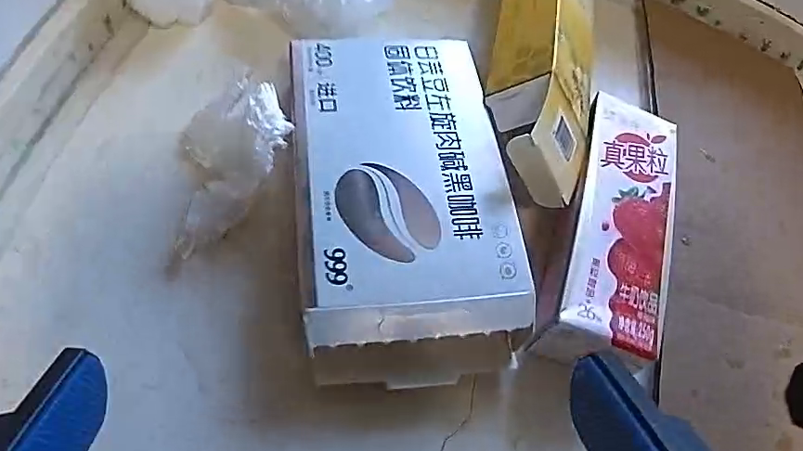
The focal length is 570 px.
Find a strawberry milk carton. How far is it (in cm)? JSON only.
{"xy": [604, 286], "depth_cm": 21.9}
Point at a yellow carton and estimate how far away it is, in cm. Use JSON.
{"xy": [537, 93], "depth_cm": 23.2}
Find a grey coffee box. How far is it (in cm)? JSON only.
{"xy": [408, 226], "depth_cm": 22.8}
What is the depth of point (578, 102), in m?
0.260
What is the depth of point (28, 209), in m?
0.260
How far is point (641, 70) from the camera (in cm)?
33.6
